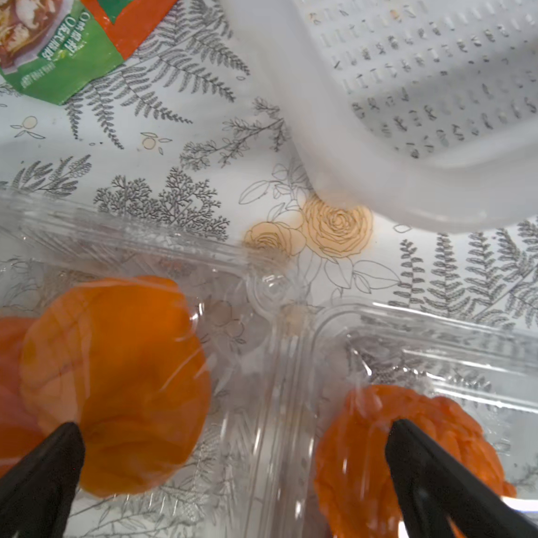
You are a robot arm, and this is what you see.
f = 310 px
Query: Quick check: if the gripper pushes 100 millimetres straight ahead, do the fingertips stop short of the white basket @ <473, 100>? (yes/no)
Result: yes
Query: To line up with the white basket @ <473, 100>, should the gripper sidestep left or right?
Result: right
